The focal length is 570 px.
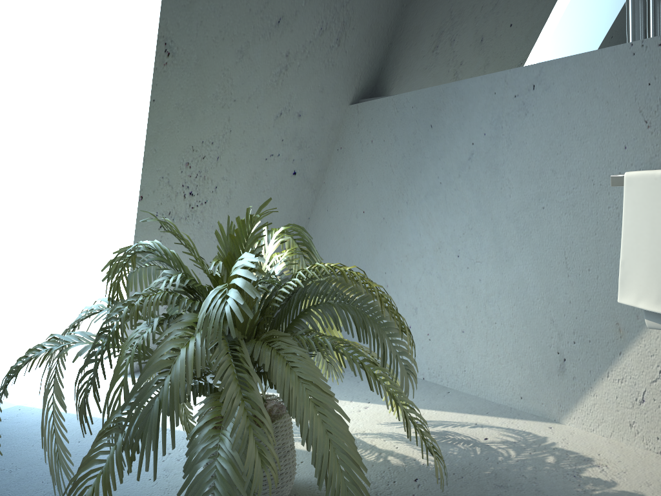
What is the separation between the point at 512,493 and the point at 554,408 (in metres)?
0.50

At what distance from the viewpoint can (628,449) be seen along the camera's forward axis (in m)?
1.79

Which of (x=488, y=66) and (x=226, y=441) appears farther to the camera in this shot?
(x=488, y=66)

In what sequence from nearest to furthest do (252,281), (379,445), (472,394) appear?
(252,281) → (379,445) → (472,394)

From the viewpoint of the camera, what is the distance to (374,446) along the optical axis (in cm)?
196

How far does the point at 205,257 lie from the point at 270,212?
4.38 ft

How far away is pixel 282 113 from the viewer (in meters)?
2.42

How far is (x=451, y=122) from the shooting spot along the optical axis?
2166 millimetres

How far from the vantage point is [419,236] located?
2.39 metres

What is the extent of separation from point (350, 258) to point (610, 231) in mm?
1281

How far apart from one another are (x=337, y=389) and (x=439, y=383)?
1.43ft

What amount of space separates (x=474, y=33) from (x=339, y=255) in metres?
1.20

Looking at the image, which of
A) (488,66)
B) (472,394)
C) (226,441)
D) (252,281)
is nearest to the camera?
(226,441)

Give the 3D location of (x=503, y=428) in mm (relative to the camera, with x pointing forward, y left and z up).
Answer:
(2002, -604, -631)

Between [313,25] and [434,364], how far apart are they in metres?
1.47

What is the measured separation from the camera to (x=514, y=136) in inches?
77.3

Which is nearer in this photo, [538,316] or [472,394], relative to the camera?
[538,316]

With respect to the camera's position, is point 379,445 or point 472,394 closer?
point 379,445

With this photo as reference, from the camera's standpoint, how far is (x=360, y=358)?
2.85m

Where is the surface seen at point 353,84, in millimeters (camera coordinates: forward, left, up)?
(2543, -102, 724)

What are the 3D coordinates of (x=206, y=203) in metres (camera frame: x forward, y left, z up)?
(2.51, 0.54, 0.20)

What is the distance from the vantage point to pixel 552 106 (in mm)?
1836

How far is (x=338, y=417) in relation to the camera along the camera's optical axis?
51.9 inches
